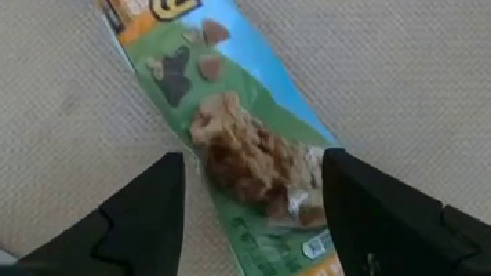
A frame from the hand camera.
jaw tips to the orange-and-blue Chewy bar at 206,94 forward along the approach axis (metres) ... 0.011
